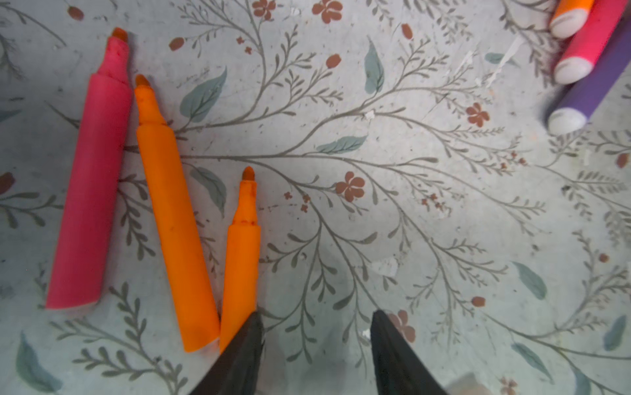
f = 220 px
- In camera-relative terms, what left/right, up/down and forward/back movement carries the orange pen at x=189, y=280 to the position of the pink pen at x=90, y=198?
- left: 0.042 m, up: 0.033 m, back: 0.001 m
- From the camera's view, to reach the orange pen at x=189, y=280, which way must the purple pen at x=572, y=113 travel horizontally?
- left
- The purple pen at x=572, y=113 won't move. To reach it, does the orange pen at x=189, y=280 go up or down in the image?
- up
- Along the gripper's pointing axis, does a displacement of 0.04 m leave the fingertips short of the plane level with the purple pen at x=572, y=113? (yes/no)
- yes
